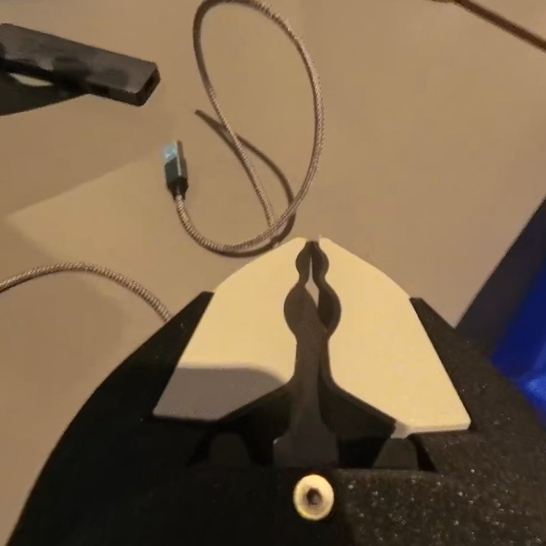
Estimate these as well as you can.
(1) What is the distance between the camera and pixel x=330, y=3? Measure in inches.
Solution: 11.6
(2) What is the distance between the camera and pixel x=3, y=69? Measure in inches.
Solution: 9.5
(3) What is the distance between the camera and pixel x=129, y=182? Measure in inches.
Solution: 8.2
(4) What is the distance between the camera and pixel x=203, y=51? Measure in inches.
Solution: 10.2
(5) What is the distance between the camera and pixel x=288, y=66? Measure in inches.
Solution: 10.1
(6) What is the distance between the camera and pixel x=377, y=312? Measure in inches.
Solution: 3.3
